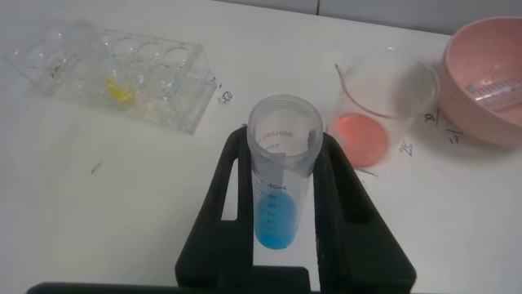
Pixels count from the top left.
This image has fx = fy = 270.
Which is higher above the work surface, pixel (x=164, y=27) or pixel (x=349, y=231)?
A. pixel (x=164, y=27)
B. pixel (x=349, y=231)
B.

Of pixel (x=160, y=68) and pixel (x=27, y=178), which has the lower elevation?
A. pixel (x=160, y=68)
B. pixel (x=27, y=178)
B.

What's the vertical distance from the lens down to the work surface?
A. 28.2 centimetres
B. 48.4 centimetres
A.

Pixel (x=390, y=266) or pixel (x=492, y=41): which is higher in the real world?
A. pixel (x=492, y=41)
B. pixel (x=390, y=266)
B.

